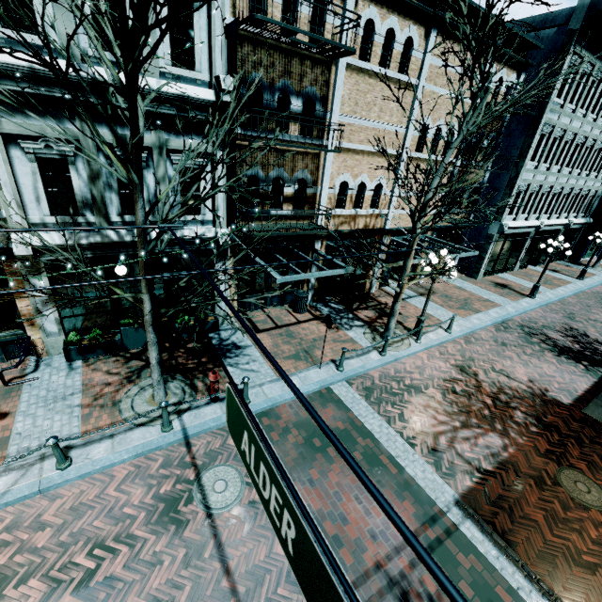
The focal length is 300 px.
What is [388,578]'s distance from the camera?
207 inches

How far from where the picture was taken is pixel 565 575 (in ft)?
18.4

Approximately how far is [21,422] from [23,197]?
5.40 meters

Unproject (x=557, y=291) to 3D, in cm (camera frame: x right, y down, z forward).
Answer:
(1649, -64, 1936)

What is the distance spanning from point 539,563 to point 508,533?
1.88 ft

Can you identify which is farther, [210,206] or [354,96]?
[354,96]

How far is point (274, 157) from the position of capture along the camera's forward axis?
1026cm

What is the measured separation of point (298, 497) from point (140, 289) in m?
9.91

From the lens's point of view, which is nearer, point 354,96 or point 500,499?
point 500,499

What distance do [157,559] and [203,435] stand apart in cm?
249

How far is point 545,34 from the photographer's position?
15.0 m

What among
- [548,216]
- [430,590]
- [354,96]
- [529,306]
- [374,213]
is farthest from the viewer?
[548,216]

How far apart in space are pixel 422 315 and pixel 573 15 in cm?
1609

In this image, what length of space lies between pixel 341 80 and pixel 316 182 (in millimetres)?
3323

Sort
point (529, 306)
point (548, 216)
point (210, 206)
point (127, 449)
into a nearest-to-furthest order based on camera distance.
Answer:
1. point (127, 449)
2. point (210, 206)
3. point (529, 306)
4. point (548, 216)

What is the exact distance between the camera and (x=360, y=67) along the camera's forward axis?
1044 centimetres

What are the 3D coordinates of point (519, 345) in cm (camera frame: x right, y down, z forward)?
(941, 192, 1295)

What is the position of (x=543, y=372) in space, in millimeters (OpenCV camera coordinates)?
(9166, 2687, 11391)

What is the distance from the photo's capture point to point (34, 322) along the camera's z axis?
8492 mm

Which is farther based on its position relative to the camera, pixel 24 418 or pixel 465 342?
pixel 465 342

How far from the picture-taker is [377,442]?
7.75 meters

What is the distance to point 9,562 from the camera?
4918mm

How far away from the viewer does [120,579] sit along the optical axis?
16.0 ft
